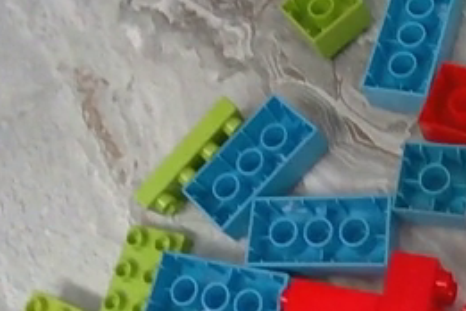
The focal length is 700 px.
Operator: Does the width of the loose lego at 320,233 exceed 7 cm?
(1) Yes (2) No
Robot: (2)
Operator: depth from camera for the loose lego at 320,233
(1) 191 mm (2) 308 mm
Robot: (2)
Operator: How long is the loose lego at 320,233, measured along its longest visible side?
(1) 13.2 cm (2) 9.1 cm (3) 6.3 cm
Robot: (3)
